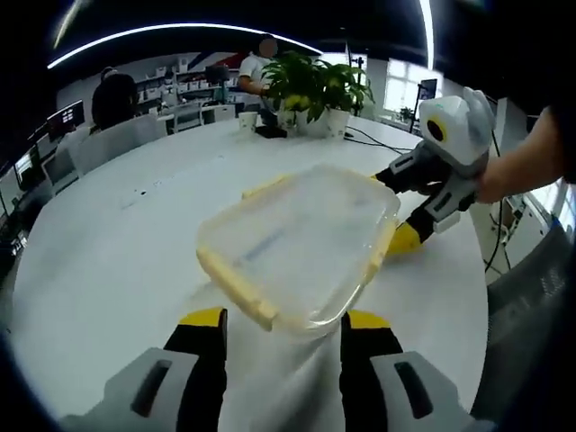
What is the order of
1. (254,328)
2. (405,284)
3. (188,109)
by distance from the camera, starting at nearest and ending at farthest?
(254,328)
(405,284)
(188,109)

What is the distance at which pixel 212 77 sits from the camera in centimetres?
300.7

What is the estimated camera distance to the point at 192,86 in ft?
11.031

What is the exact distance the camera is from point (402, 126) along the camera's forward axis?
8.801 ft

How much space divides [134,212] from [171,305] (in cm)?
20.8

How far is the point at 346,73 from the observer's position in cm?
44.4

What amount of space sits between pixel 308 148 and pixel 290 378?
511 mm

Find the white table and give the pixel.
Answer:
(108,243)

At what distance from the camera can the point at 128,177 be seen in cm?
37.1

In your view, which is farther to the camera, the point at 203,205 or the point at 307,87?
the point at 307,87

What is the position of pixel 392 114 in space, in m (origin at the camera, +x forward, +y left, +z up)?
(3.431, -2.557, 2.553)

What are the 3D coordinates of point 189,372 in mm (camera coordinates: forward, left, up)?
(39, 29, -46)

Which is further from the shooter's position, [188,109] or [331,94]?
[188,109]

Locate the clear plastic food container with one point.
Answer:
(301, 238)

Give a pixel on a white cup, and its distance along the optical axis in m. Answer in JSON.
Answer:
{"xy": [247, 119], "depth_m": 0.606}

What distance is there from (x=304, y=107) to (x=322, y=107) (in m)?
0.067

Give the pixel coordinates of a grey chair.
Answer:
[531,297]

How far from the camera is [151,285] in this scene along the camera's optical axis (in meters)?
0.156

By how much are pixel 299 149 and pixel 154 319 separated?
485mm

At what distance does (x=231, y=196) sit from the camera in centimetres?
29.0

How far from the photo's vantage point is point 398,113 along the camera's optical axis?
10.869 feet
